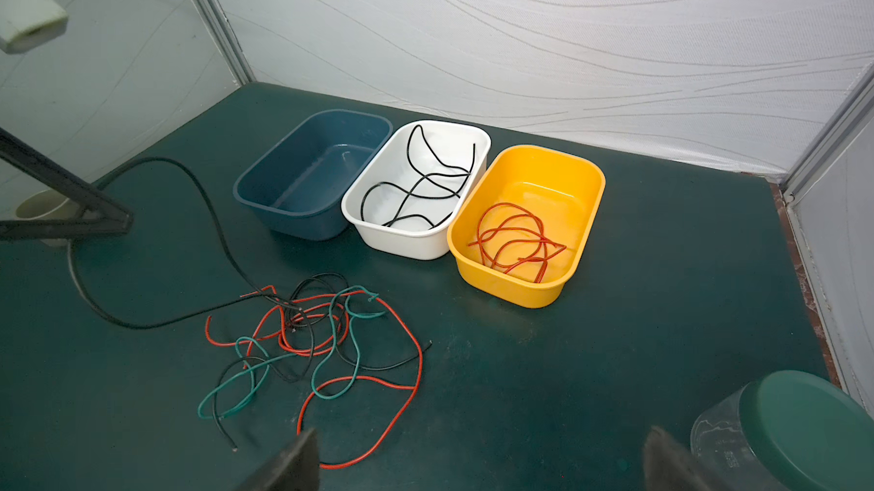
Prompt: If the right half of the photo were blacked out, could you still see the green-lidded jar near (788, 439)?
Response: no

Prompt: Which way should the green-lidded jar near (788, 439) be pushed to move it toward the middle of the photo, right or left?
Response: left

